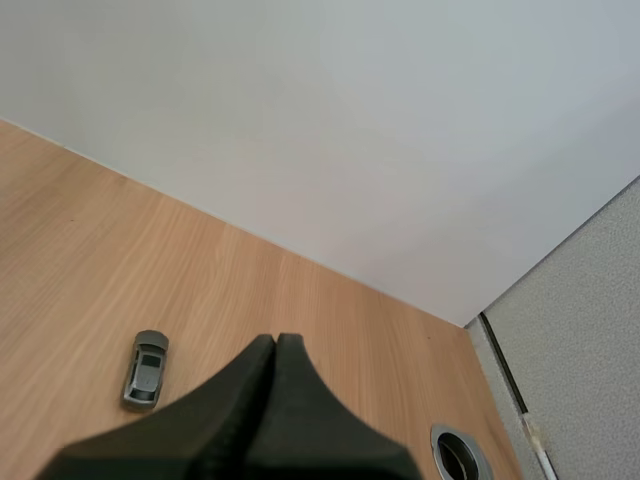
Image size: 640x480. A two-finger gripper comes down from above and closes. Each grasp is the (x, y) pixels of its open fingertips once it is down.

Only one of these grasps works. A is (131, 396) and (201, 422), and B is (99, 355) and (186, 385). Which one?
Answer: B

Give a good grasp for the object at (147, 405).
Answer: [[112, 365], [174, 376]]

